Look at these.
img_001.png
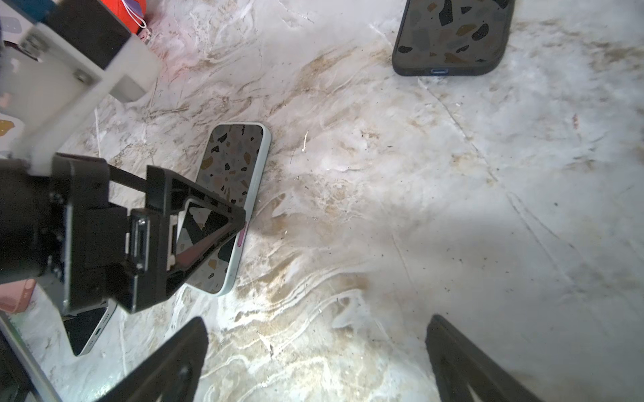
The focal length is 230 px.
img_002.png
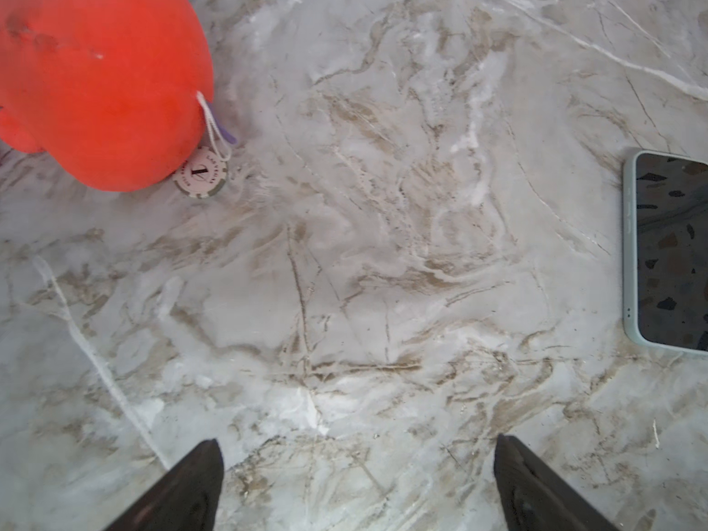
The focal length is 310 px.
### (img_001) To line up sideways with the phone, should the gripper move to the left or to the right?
right

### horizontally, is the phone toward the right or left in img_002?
right

